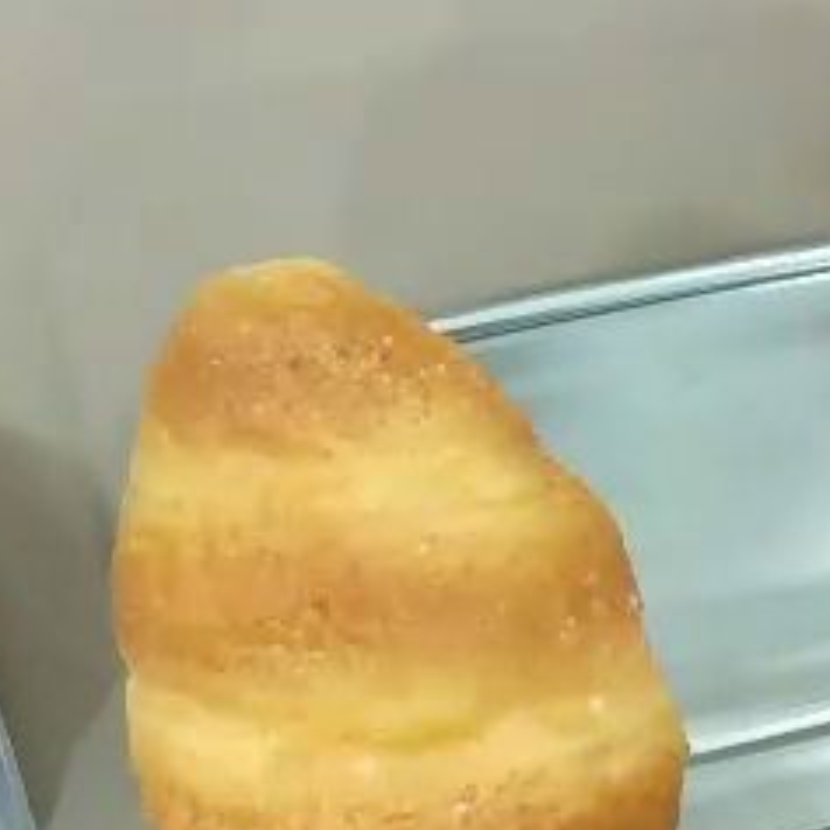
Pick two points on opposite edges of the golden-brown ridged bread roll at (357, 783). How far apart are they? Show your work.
Real size ≈ 4.8 cm
Opposite edges: (155, 819), (682, 727)
Size in pixels = √((682 - 155)² + (819 - 727)²) = 535 px
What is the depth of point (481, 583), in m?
0.10
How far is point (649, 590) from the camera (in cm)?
27.7
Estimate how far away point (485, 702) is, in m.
0.10
